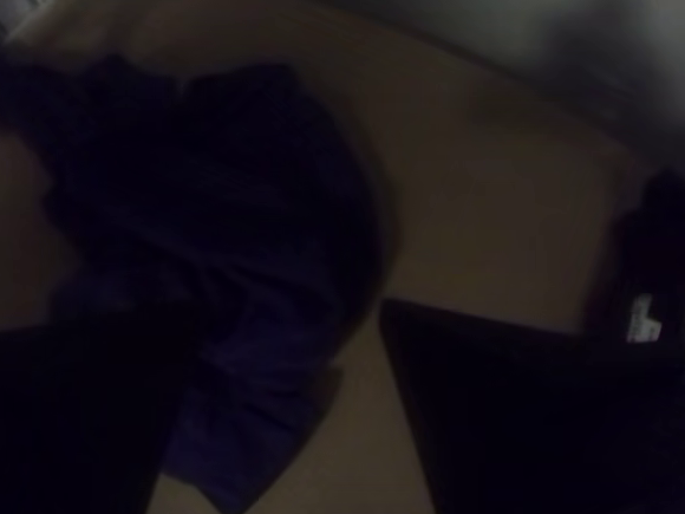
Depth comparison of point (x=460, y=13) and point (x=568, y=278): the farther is point (x=460, y=13).
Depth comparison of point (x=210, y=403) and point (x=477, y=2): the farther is point (x=477, y=2).
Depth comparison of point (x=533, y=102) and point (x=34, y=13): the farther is point (x=34, y=13).
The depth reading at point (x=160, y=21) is 44.1 centimeters.
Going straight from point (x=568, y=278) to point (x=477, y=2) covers 37.1 centimeters.
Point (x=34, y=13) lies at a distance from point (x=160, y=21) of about 34.0 centimeters.
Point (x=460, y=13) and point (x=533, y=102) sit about 20.0 centimeters from each other.
